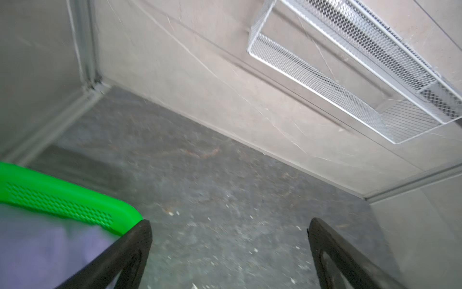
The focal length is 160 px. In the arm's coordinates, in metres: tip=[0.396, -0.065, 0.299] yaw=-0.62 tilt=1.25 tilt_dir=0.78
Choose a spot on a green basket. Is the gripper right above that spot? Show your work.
Green basket: pixel (89, 209)
Where the gripper would land: (155, 277)
Offset right in the image ≈ -0.121 m
Offset up in the image ≈ 0.065 m
Image right, in the arm's axes = (cos(yaw), sin(yaw)) = (cos(-0.62), sin(-0.62)) = (0.814, -0.581)
Image up, in the arm's axes = (-sin(yaw), cos(yaw)) = (0.581, 0.814)
Move = offset right · image right + offset up · image up = -0.121 · (0.814, -0.581) + 0.065 · (0.581, 0.814) = (-0.061, 0.123) m
New position = tip + move = (0.396, -0.065) + (-0.061, 0.123) = (0.335, 0.058) m
Length of the move = √((-0.061)² + 0.123²) = 0.137 m
Lined up (within 0.02 m)? 0.137 ≥ 0.02, so no
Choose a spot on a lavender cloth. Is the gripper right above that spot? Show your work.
Lavender cloth: pixel (48, 246)
Where the gripper would land: (155, 277)
Offset right in the image ≈ -0.145 m
Offset up in the image ≈ 0.022 m
Image right, in the arm's axes = (cos(yaw), sin(yaw)) = (cos(-0.62), sin(-0.62)) = (0.814, -0.581)
Image up, in the arm's axes = (-sin(yaw), cos(yaw)) = (0.581, 0.814)
Move = offset right · image right + offset up · image up = -0.145 · (0.814, -0.581) + 0.022 · (0.581, 0.814) = (-0.105, 0.102) m
New position = tip + move = (0.396, -0.065) + (-0.105, 0.102) = (0.291, 0.037) m
Length of the move = √((-0.105)² + 0.102²) = 0.146 m
Lined up (within 0.02 m)? 0.146 ≥ 0.02, so no
